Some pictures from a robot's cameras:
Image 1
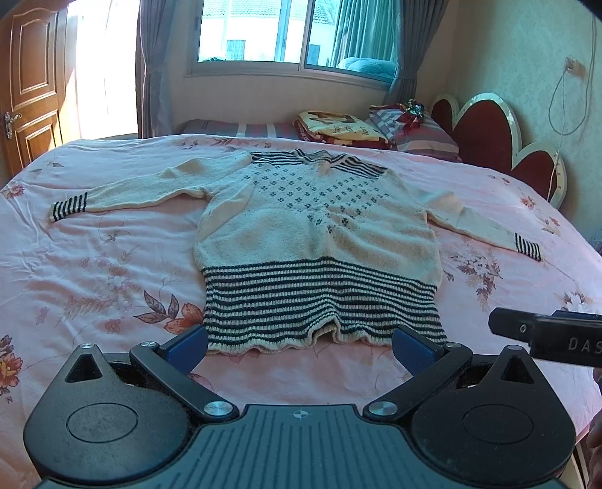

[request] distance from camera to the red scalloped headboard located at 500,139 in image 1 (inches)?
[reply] around 53.3 inches
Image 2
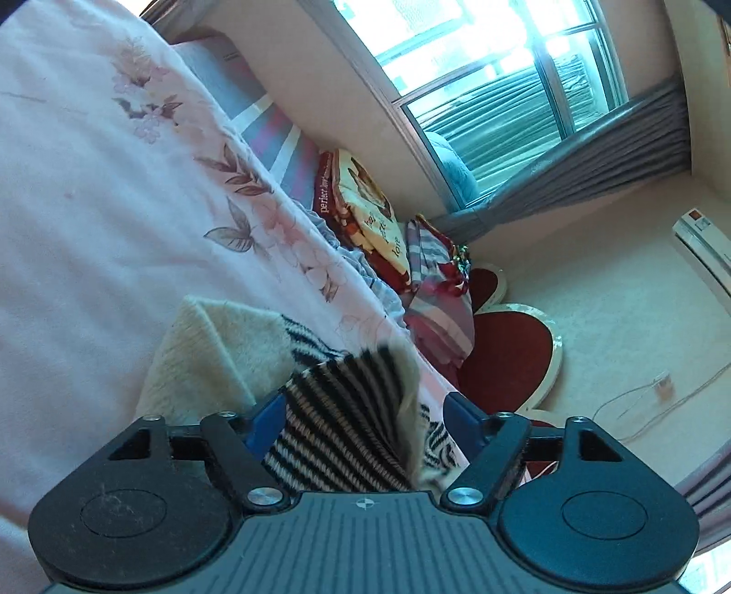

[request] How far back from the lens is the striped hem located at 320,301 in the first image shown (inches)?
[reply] around 12.6 inches
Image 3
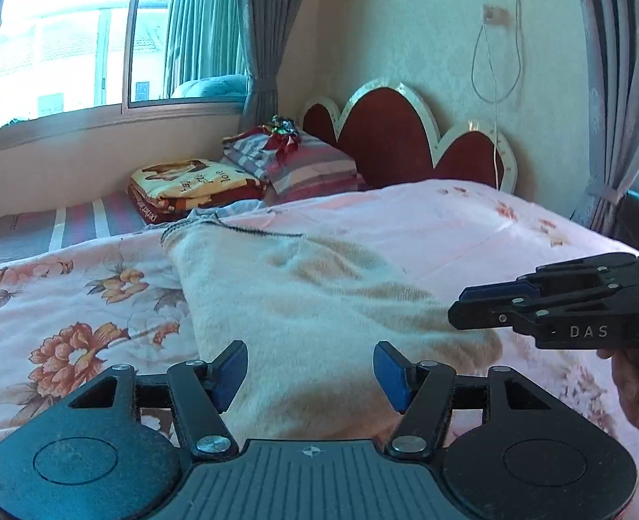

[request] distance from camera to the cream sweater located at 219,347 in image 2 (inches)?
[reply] around 5.2 inches
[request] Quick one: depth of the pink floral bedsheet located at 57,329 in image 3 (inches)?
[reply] around 9.5 inches
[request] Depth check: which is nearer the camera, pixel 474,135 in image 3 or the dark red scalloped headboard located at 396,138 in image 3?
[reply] pixel 474,135 in image 3
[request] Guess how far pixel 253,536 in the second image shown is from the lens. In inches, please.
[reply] around 1.9 inches
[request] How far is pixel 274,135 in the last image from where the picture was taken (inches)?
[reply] around 59.8 inches
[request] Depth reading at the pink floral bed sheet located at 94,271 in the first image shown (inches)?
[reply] around 12.3 inches
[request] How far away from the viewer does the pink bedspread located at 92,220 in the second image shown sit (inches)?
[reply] around 4.2 inches
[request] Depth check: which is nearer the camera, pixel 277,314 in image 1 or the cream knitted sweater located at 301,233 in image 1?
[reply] pixel 277,314 in image 1
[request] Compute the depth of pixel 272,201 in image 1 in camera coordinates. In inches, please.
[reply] around 19.4 inches
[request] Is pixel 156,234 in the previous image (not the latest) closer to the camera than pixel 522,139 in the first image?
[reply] yes
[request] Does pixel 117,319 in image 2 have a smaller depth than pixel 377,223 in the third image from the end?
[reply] yes
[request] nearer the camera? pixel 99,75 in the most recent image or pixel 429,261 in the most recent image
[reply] pixel 429,261 in the most recent image
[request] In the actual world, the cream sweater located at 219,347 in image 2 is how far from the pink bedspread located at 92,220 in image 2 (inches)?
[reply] around 3.3 inches
